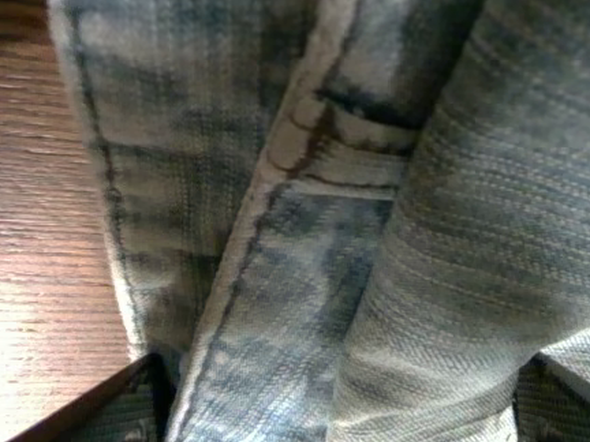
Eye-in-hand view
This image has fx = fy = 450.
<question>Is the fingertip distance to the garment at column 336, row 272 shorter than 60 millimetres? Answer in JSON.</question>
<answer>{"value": true}</answer>
